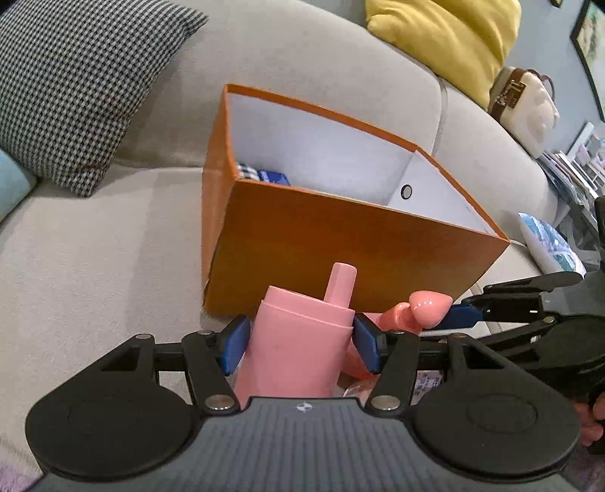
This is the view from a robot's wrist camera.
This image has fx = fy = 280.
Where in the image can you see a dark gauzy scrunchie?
can't see any dark gauzy scrunchie
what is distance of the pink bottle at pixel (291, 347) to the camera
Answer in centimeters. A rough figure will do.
12cm
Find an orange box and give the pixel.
(340, 246)
